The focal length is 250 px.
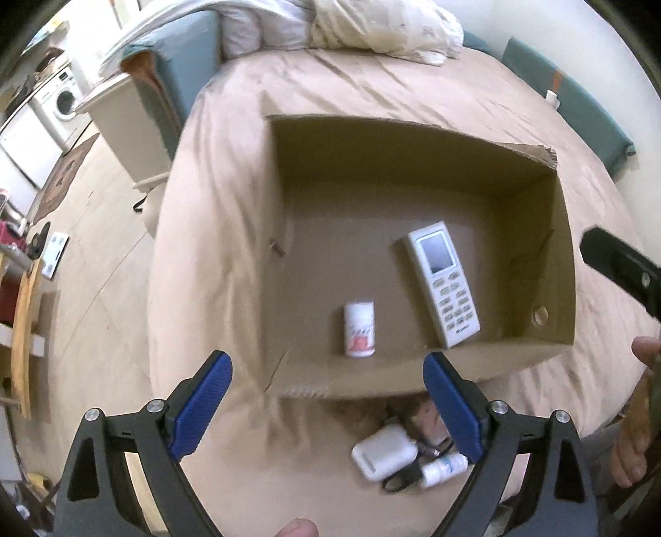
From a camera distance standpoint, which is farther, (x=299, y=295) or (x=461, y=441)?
(x=299, y=295)

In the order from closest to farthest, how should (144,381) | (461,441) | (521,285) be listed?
(461,441) → (521,285) → (144,381)

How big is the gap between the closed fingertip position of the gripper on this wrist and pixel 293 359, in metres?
0.100

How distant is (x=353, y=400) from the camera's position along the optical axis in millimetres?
214

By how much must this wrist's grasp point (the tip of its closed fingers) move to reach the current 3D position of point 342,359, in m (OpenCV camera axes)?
(0.013, 0.035, 0.089)

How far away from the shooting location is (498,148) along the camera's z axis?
0.157 m

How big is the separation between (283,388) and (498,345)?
21.5cm

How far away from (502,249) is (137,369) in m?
0.965

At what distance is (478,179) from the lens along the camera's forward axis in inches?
8.62

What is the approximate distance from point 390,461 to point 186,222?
0.338 metres

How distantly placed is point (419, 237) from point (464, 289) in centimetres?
7.0

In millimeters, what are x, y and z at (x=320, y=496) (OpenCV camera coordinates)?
(-6, 202, 175)

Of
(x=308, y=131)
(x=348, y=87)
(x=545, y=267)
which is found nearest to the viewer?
(x=308, y=131)

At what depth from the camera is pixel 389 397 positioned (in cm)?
21.4

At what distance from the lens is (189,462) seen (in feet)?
0.583

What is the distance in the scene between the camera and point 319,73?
0.480 meters

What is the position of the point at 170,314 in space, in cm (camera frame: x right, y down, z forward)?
(-17.0, 3.7, 23.5)

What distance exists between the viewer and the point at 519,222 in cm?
23.3

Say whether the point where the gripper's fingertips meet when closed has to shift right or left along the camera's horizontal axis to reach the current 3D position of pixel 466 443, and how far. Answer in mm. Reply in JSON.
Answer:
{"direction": "right", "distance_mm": 45}

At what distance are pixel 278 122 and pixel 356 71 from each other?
582 mm

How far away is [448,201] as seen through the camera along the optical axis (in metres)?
0.253

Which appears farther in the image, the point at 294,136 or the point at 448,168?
the point at 448,168

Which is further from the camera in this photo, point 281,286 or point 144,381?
point 144,381

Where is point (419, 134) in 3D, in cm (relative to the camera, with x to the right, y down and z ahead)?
(6.9, -11.0, 16.1)

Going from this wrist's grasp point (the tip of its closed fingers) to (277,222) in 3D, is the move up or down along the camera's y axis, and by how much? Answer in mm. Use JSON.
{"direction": "up", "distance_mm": 80}

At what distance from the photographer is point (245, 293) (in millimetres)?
247

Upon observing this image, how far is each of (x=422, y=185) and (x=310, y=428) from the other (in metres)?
0.269
